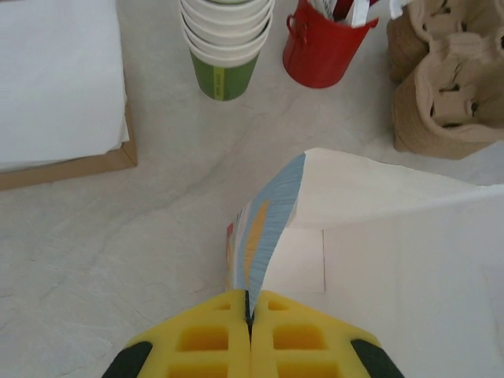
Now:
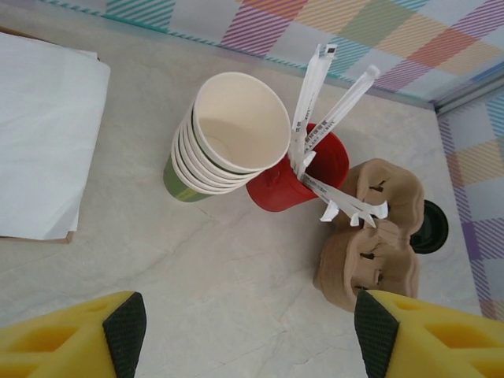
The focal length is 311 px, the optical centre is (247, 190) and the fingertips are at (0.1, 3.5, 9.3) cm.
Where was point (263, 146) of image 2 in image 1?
out of view
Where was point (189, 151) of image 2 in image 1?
[189, 10]
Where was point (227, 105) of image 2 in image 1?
out of view
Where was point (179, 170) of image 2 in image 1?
[194, 47]
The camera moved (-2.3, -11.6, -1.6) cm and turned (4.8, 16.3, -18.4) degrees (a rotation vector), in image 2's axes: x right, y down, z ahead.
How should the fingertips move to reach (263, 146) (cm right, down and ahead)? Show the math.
In image 1: out of view, so can't triangulate
Depth by eye: about 28.1 cm
Right of the camera = (x - centre x) * depth / focal length = (263 - 247) * 28.1 / 311 = 1.4 cm
Down from the camera = (y - centre y) * depth / focal length = (146 - 190) * 28.1 / 311 = -4.0 cm
From the fingertips = (right, down, depth) - fingertips = (1.4, -4.0, 28.1) - (0.1, 3.5, 9.3) = (1.3, -7.5, 18.8) cm
Would the fingertips close on that exact spot? no
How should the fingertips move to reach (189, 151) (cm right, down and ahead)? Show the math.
In image 1: (189, 10)
Lens distortion: small
Without the rotation = (189, 10) rotated by (-4.8, -16.3, 18.4) degrees = (157, 9)
Shift in y = 9 - 151 = -142 px
Pixels from centre = 9 - 190 = -181 px
Depth = (focal length * move down - pixels from centre * move ahead) / shift = (311 * (-11.6) - (-181) * (-1.6)) / (-142) = (-3607.6 - 289.6) / (-142) = -3897.2 / (-142) = 27.4 cm
Right of the camera = (x - centre x) * depth / focal length = (189 - 247) * 27.4 / 311 = -5.1 cm
Down from the camera = (y - centre y) * depth / focal length = (151 - 190) * 27.4 / 311 = -3.4 cm
From the fingertips = (right, down, depth) - fingertips = (-5.1, -3.4, 27.4) - (0.1, 3.5, 9.3) = (-5.2, -6.9, 18.1) cm
Would the fingertips close on that exact spot? no
